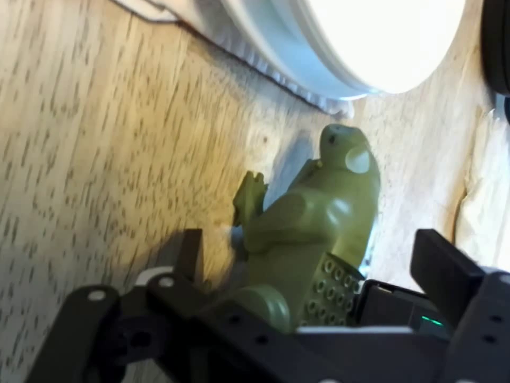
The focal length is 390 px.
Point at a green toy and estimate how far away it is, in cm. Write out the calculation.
Pixel: (305, 237)
Endpoints: (242, 227), (372, 228)
Size in the image = √((372 − 242)² + (228 − 227)²) = 130 px
Physical size ≈ 5.8 cm
Depth = focal length × physical size ÷ size in the image = 390 × 5.8 ÷ 130 = 17.4 cm
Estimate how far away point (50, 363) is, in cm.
8.4
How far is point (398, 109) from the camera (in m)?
0.272
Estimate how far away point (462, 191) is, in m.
0.380
